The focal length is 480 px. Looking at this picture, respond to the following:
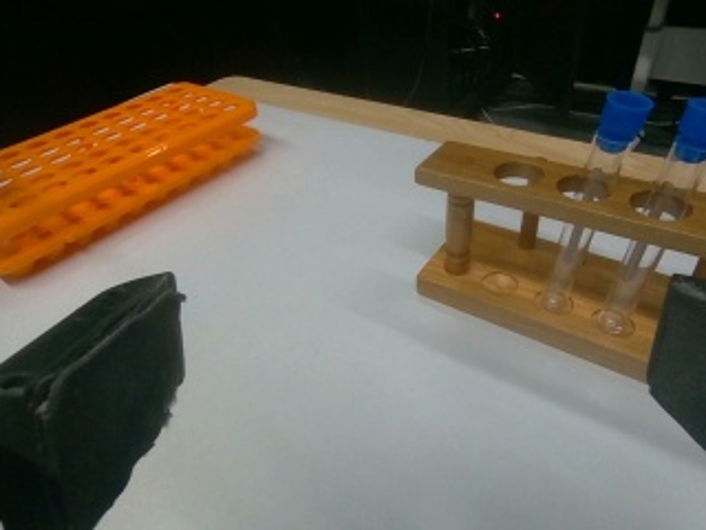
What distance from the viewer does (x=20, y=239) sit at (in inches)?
13.40

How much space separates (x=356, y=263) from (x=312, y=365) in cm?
8.5

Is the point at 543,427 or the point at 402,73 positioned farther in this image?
the point at 402,73

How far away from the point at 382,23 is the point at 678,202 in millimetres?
1497

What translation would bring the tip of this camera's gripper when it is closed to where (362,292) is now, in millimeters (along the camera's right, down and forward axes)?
(-5, 11, 183)

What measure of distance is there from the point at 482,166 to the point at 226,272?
18.4cm

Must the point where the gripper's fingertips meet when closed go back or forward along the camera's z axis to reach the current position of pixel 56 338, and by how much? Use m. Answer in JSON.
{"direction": "back", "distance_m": 0.046}

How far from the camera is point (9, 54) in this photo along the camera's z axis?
0.950 m

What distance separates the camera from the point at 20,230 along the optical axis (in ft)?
1.056

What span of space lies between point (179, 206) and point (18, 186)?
4.33 inches

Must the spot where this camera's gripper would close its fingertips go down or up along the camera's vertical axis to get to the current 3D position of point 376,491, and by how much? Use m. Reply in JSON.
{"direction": "down", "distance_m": 0.089}

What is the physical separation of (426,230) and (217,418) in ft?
0.604

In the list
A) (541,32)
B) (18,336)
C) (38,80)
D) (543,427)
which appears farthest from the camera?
(541,32)

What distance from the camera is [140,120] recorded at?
42.6 centimetres

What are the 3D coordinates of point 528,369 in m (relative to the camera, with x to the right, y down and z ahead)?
(0.088, 0.053, 0.238)

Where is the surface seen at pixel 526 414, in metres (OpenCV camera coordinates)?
(0.080, 0.069, 0.219)

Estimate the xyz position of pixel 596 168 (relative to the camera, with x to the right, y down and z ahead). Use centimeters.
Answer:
(10.0, -3.9, 19.4)

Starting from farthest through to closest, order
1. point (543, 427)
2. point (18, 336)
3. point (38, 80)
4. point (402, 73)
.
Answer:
point (402, 73) → point (38, 80) → point (18, 336) → point (543, 427)

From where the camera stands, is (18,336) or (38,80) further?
(38,80)

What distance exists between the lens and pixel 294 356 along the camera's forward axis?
26.2 cm

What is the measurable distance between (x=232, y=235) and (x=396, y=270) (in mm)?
130

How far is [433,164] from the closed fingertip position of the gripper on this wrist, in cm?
13.7

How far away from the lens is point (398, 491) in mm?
200

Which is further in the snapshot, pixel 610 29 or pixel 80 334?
pixel 610 29

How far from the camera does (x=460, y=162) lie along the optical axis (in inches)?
9.16

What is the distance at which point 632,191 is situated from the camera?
0.199 meters

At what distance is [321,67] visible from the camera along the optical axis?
163.8 cm
